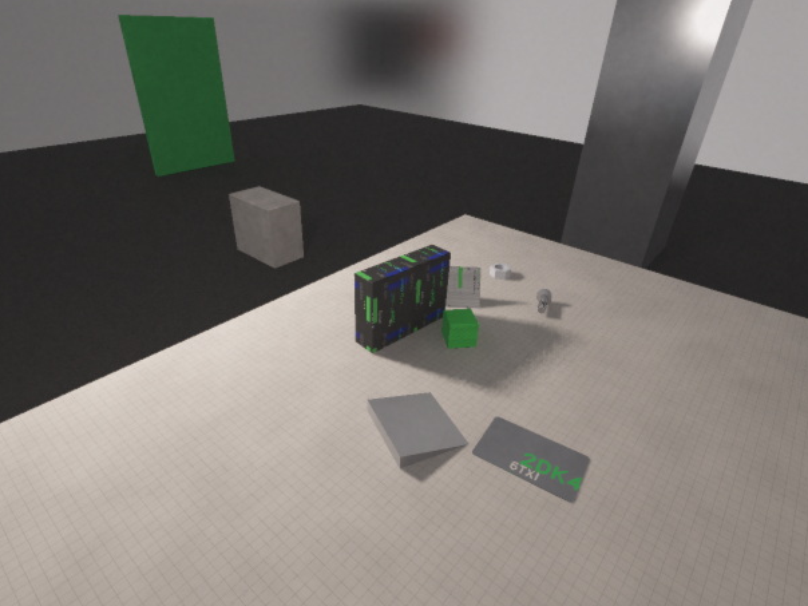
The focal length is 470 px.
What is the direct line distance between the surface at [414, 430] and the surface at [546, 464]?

approximately 11.3 centimetres

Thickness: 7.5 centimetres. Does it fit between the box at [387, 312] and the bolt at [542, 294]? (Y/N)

Y

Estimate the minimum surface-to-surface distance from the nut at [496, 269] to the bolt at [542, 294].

approximately 6.2 centimetres

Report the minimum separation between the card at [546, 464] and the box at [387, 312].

approximately 14.7 centimetres

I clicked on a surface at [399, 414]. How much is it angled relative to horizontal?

approximately 12°

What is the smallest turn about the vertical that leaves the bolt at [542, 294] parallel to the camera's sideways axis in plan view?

approximately 71°

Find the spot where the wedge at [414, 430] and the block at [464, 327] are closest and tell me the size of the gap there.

approximately 7.5 centimetres

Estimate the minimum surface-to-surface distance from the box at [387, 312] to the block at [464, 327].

approximately 2.0 centimetres

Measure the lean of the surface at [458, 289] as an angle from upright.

approximately 33°

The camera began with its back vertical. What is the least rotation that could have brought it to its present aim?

approximately 31°

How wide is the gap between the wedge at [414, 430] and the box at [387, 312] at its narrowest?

approximately 7.8 centimetres

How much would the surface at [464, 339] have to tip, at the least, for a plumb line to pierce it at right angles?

approximately 90°

